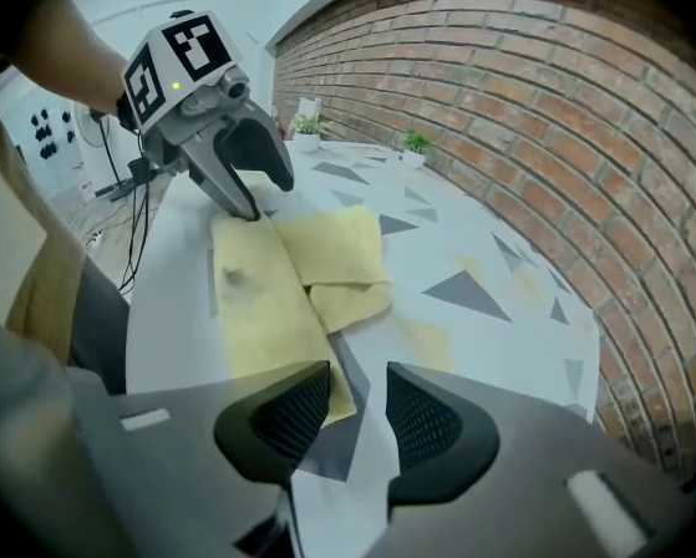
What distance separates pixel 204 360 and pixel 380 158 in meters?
0.53

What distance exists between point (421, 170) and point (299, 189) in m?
0.37

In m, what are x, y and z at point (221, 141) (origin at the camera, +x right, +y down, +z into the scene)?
(-0.121, -0.127, 0.131)

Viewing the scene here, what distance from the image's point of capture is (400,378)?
0.293ft

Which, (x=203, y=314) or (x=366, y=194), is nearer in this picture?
(x=203, y=314)

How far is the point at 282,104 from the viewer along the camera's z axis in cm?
136.0

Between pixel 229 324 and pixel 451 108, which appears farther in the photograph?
pixel 451 108

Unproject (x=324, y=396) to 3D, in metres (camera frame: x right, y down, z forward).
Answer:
(-0.014, 0.070, 0.101)

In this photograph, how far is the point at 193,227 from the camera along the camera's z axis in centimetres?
17.4

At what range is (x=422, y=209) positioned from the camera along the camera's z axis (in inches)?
11.09

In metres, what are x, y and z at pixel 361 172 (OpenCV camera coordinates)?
(0.026, -0.216, 0.344)

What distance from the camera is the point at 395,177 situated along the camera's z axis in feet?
1.18

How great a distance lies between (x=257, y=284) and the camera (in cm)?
12.8

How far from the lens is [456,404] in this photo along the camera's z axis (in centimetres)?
5.6

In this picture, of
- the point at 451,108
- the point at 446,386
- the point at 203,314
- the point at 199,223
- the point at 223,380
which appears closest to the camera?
the point at 446,386

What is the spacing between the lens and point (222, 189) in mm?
138

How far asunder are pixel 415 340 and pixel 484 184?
434 millimetres

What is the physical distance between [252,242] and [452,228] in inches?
10.81

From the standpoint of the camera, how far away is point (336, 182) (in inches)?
11.49

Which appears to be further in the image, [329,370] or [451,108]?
[451,108]

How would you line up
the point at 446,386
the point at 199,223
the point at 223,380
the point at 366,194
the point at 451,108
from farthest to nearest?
the point at 451,108 → the point at 366,194 → the point at 199,223 → the point at 223,380 → the point at 446,386

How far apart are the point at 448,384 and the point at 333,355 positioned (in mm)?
75

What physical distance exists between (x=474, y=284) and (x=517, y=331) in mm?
71
